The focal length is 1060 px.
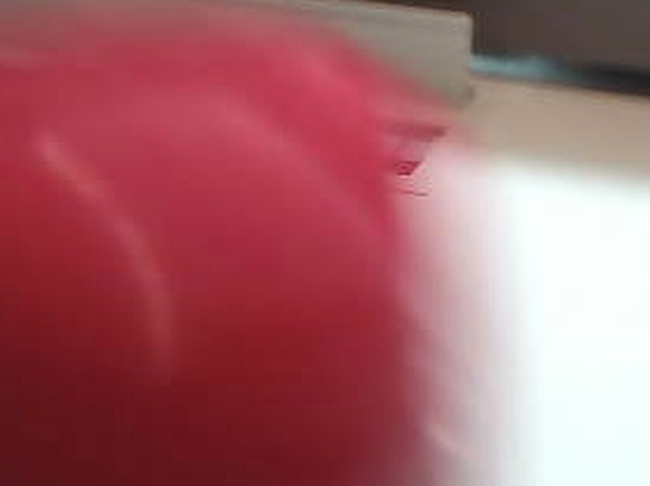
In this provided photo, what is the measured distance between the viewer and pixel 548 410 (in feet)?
1.25

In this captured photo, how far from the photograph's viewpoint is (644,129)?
22.52 inches

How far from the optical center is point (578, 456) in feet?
1.18

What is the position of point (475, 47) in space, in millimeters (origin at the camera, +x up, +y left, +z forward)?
(116, -89, 623)

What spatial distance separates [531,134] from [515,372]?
0.21m

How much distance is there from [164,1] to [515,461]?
396 millimetres

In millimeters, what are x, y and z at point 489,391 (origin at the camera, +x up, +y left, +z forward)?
(-55, -60, 391)

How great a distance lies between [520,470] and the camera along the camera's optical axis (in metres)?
0.36

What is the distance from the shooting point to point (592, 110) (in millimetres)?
596

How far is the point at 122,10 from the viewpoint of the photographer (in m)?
0.66

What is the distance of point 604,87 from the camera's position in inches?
24.47

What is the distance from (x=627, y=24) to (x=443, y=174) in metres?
0.15

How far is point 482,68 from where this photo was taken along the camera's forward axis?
0.65m

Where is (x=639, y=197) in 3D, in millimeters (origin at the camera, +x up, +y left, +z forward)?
(22, -154, 508)

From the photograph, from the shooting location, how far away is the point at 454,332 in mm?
423
